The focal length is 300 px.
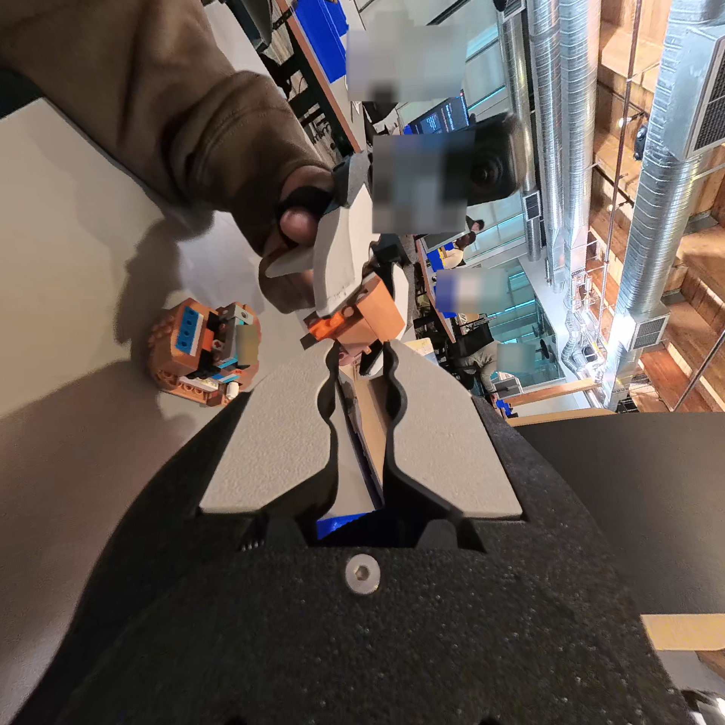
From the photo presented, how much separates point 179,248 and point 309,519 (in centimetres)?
25.9

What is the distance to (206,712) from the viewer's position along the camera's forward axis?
37mm

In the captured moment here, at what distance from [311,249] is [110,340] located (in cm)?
13.7

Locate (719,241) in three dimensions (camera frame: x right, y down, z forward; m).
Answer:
(3.614, -1.228, 3.076)

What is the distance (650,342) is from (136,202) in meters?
5.34

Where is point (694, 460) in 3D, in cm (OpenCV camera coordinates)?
(56.6, 16.8, 51.8)

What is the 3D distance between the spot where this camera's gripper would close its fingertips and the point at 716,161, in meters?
4.20

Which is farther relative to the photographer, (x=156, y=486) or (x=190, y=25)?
(x=190, y=25)

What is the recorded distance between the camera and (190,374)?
0.19 metres

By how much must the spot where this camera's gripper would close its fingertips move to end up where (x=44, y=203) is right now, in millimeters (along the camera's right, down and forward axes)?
(-183, -83, 31)

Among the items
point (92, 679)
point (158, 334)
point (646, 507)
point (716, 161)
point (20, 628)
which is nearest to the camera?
point (92, 679)

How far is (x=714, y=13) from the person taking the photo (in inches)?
65.64

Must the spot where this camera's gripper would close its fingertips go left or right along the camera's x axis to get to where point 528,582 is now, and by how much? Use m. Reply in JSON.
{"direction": "right", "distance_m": 0.028}

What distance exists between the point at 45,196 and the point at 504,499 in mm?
273

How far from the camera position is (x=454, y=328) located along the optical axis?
4301 millimetres

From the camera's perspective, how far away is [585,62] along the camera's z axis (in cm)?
347.7

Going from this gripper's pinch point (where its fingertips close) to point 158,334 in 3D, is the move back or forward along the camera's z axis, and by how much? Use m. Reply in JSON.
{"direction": "forward", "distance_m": 0.041}

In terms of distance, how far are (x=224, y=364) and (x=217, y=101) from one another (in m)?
0.17

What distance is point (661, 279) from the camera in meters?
3.18

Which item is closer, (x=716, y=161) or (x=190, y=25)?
(x=190, y=25)

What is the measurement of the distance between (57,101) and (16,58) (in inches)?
0.89

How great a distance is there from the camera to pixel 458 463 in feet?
0.24

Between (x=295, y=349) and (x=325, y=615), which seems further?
(x=295, y=349)

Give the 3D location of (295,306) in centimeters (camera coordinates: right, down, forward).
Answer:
(-5.1, -4.3, 23.2)

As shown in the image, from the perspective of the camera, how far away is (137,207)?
8.97 inches

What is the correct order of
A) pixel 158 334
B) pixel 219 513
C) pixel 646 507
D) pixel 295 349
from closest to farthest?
pixel 219 513 → pixel 158 334 → pixel 295 349 → pixel 646 507

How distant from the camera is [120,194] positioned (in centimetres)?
21.8
